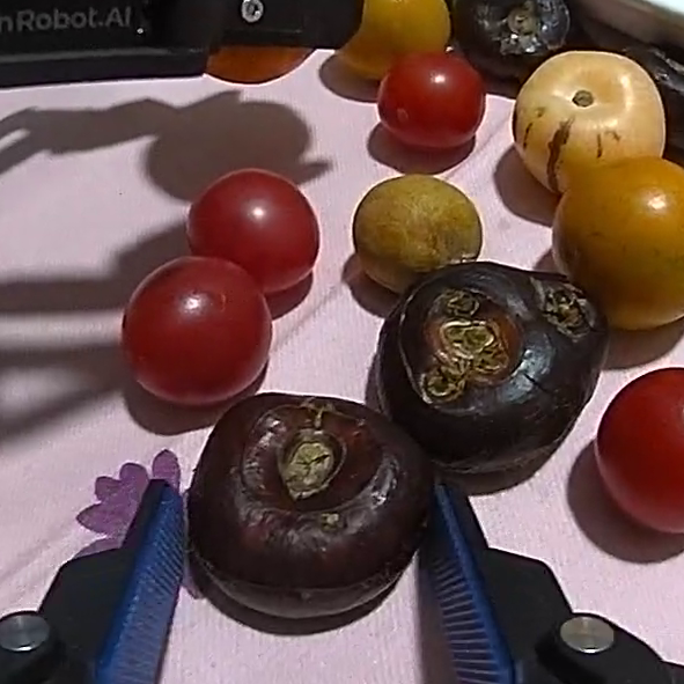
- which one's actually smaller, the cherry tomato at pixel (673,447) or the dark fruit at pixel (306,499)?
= cherry tomato
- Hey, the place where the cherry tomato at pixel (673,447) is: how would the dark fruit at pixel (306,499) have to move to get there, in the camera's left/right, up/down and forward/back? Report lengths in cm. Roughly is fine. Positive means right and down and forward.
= 6, -1, -1
